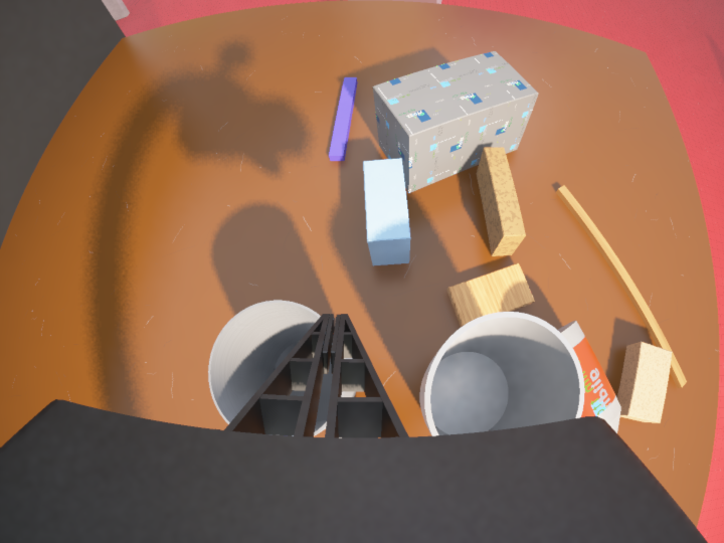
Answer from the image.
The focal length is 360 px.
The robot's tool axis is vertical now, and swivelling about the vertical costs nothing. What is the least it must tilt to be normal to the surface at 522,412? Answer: approx. 87 deg
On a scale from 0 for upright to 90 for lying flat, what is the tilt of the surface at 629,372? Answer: approx. 0 deg
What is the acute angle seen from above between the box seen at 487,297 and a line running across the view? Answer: approx. 17 deg
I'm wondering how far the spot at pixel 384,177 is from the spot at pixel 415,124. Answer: approx. 0.05 meters
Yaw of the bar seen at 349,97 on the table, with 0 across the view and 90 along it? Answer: approx. 84 deg
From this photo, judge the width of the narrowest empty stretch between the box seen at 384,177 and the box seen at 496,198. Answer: approx. 0.08 meters
